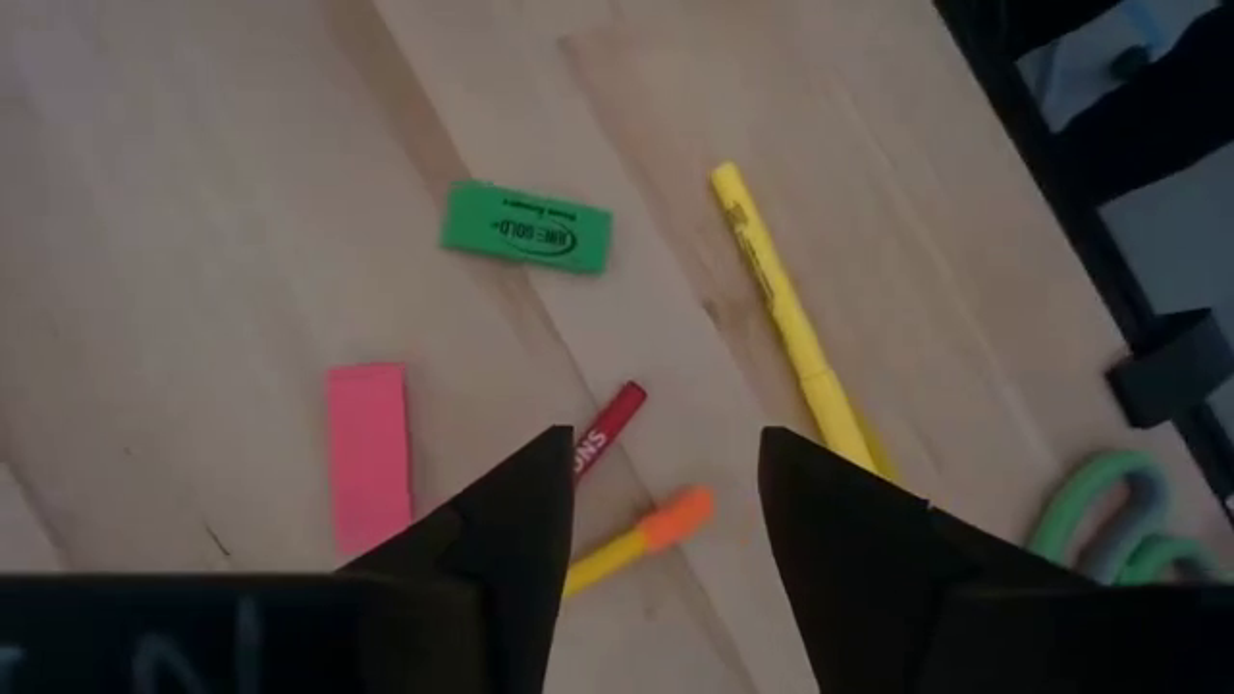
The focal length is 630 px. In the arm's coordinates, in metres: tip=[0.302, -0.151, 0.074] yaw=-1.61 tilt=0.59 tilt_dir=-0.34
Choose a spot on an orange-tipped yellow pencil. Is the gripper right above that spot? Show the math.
Orange-tipped yellow pencil: at (631, 540)
Going straight down, the gripper lands at: (603, 472)
Error right in the picture ≈ 0.008 m
Error up in the picture ≈ -0.020 m
Picture right, in the arm's axes = (cos(yaw), sin(yaw)) = (cos(-1.61), sin(-1.61)) = (-0.039, -0.999)
Picture up, in the arm's axes = (-sin(yaw), cos(yaw)) = (0.999, -0.039)
Move = error right × picture right + error up × picture up = 0.008 × (-0.039, -0.999) + (-0.020) × (0.999, -0.039) = (-0.020, -0.007) m
Target = tip + move = (0.302, -0.151) + (-0.020, -0.007) = (0.282, -0.158) m
Distance to move = √((-0.020)² + (-0.007)²) = 0.021 m
Lined up (within 0.02 m)? 0.021 ≥ 0.02, so no
